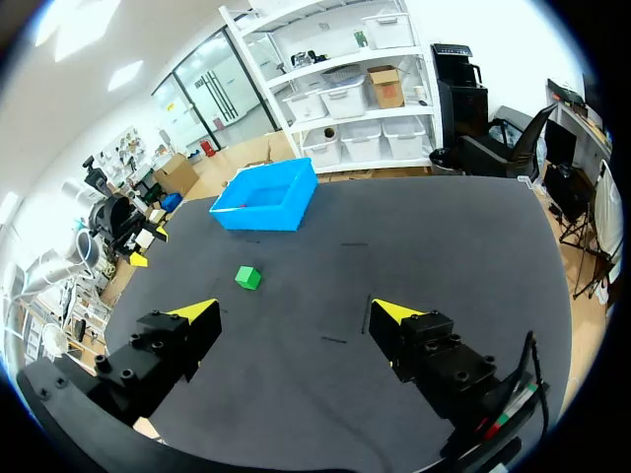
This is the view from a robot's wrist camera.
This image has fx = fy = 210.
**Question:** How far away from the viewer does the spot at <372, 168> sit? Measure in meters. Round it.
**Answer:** around 1.59 meters

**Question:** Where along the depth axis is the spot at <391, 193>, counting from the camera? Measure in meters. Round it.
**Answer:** around 0.39 meters

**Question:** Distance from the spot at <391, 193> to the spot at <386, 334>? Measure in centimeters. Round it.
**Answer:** around 35 centimeters

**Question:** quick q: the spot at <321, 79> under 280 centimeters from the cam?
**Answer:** yes

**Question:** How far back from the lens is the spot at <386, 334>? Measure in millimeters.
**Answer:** around 87 millimeters

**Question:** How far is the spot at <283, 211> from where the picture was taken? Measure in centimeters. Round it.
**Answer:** around 37 centimeters

